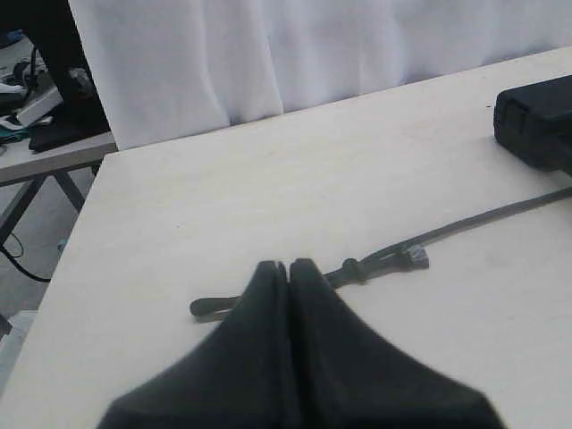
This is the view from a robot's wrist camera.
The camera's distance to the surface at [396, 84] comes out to sixty-nine centimetres.
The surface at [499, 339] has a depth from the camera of thirty centimetres.
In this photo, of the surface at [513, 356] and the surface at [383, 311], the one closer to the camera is the surface at [513, 356].
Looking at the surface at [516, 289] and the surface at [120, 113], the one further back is the surface at [120, 113].
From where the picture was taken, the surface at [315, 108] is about sixty-eight centimetres away.
